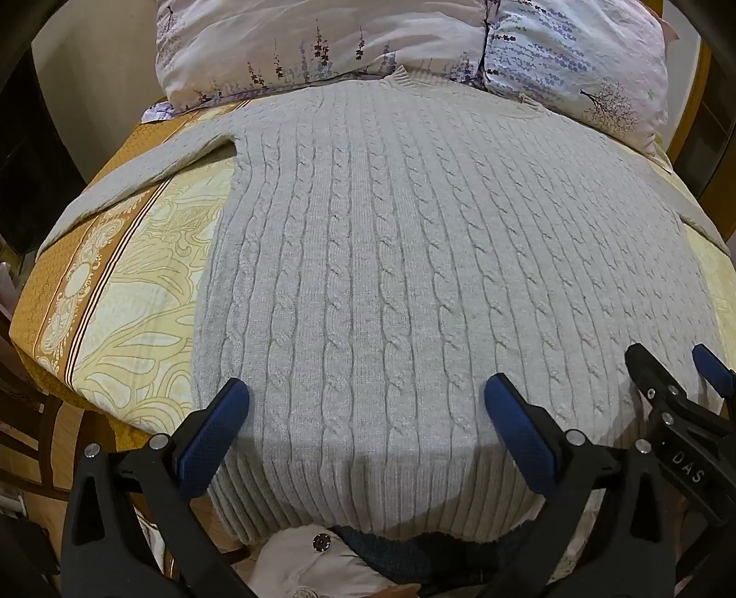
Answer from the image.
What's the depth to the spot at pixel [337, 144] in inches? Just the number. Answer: 8.0
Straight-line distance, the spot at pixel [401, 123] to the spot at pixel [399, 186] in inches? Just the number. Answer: 4.3
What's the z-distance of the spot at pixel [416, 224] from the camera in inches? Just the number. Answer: 6.1
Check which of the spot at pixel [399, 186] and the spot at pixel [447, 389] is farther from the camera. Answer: spot at pixel [399, 186]
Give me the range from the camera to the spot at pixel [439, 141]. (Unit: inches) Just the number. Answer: 8.3
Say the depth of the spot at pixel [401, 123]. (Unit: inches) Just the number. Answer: 9.0
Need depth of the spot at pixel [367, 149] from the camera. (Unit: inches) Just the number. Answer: 7.9
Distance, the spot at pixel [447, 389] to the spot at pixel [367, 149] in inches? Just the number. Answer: 7.1
